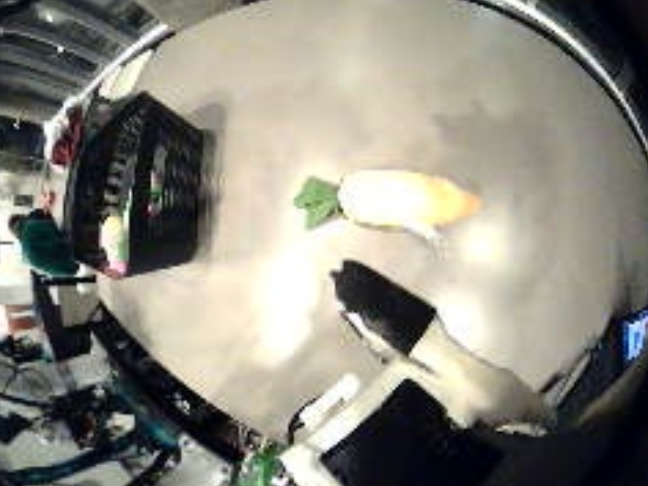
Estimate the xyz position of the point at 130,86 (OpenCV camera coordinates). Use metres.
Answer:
(-1.461, -1.241, 0.870)

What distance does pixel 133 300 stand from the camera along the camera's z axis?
0.377 meters

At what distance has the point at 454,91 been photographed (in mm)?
220

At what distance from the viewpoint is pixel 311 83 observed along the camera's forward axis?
0.873 ft

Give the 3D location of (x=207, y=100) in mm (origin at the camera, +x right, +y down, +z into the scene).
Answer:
(-223, -287, 311)

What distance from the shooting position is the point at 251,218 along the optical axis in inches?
11.45

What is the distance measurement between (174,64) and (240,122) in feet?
1.292

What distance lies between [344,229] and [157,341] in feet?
1.605

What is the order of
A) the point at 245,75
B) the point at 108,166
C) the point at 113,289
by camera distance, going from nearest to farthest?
1. the point at 245,75
2. the point at 108,166
3. the point at 113,289

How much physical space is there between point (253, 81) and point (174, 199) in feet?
0.823

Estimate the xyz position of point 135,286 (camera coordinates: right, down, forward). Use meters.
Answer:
(-0.454, 0.117, 0.371)

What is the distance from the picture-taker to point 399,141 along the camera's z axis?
0.243 meters

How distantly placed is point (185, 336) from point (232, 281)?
18.3 cm

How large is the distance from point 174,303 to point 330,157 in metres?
0.395

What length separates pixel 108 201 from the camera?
1.186 ft

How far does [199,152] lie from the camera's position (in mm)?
302

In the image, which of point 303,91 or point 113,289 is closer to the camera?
point 303,91

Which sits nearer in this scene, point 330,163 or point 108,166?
point 330,163

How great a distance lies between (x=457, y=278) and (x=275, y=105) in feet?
1.162

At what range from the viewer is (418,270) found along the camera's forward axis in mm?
243

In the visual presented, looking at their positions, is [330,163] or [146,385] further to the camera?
[146,385]

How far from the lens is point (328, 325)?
0.268m

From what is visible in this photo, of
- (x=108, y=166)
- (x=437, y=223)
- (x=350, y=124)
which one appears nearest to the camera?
(x=437, y=223)
